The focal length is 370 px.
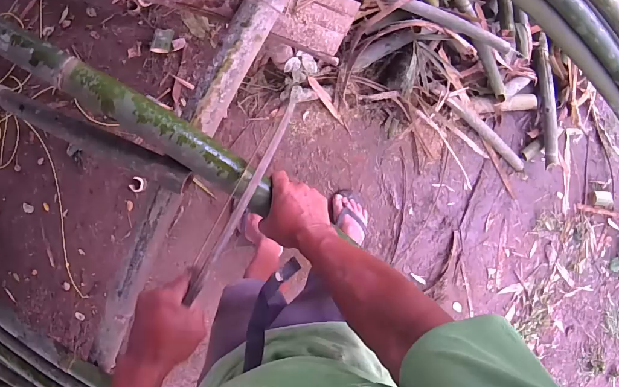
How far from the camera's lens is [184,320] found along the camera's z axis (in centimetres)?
35.0

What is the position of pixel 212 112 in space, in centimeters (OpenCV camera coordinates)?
(-14.0, -12.4, 53.8)

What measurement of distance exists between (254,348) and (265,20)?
0.457 meters

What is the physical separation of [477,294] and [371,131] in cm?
72.2

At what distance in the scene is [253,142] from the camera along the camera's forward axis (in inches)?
46.15

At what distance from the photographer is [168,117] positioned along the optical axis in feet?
1.589

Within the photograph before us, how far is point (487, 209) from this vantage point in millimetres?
1221

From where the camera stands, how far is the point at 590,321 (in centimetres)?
132.6

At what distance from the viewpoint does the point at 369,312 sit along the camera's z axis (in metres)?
0.364

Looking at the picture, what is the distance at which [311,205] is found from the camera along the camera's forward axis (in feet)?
1.693

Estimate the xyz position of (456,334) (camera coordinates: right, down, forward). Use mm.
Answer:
(126, 111, 277)

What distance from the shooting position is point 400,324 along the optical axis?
0.328 m

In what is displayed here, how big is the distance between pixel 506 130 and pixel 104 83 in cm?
120.9

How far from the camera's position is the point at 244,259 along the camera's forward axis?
1206 millimetres

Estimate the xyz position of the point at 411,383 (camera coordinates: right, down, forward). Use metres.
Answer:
(0.090, 0.151, 0.269)
